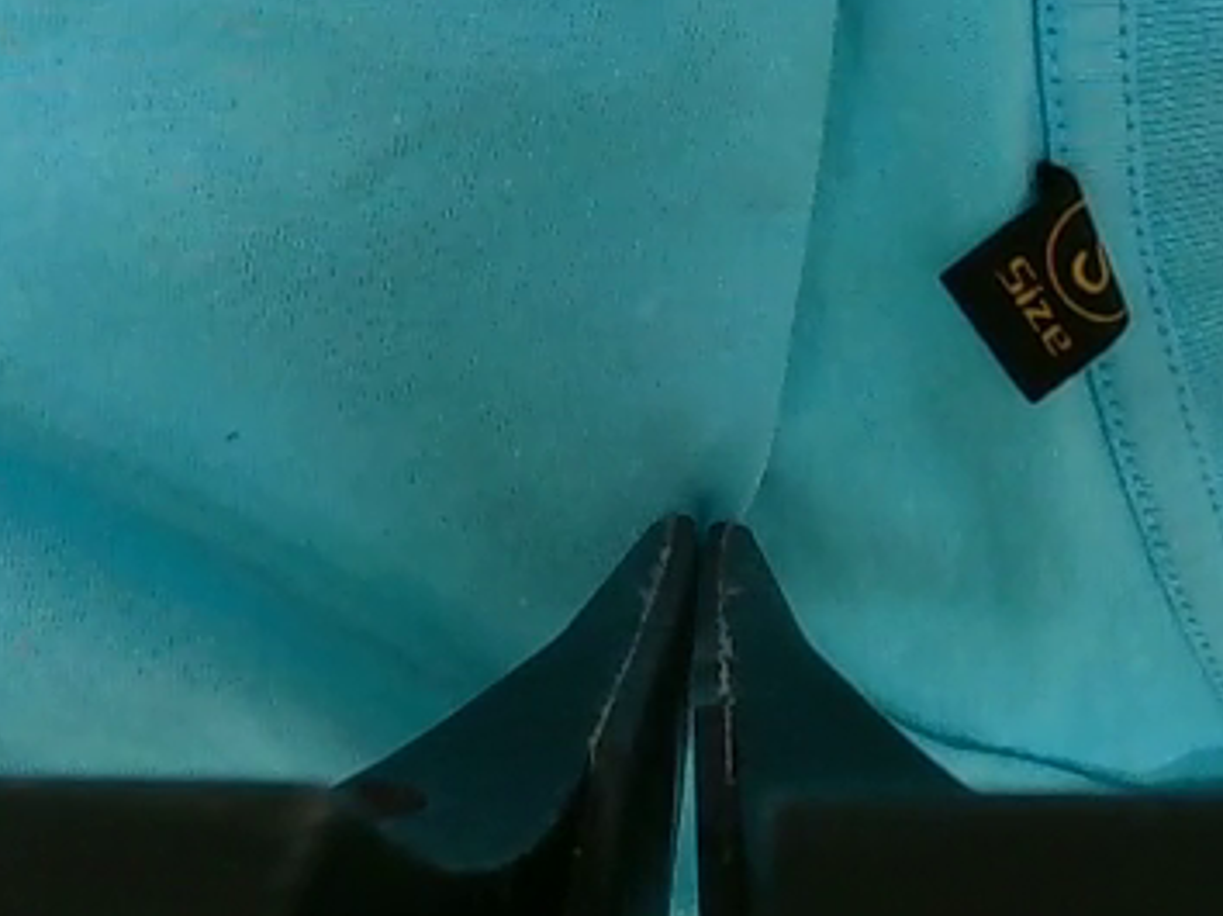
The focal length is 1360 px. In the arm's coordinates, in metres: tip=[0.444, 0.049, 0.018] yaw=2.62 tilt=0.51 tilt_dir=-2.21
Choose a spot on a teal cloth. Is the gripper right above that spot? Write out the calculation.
Teal cloth: at (350, 84)
Where the gripper would land: (696, 547)
Gap right in the picture ~ -0.033 m
Gap up in the picture ~ 0.051 m
Picture right, in the arm's axes = (cos(yaw), sin(yaw)) = (cos(2.62), sin(2.62)) = (-0.867, 0.498)
Picture up, in the arm's axes = (-sin(yaw), cos(yaw)) = (-0.498, -0.867)
Move = gap right * picture right + gap up * picture up = -0.033 * (-0.867, 0.498) + 0.051 * (-0.498, -0.867) = (0.003, -0.061) m
Target = tip + move = (0.444, 0.049) + (0.003, -0.061) = (0.447, -0.012) m
Length of the move = sqrt(0.003**2 + (-0.061)**2) = 0.061 m
Lined up (within 0.02 m)? 0.061 >= 0.02, so no
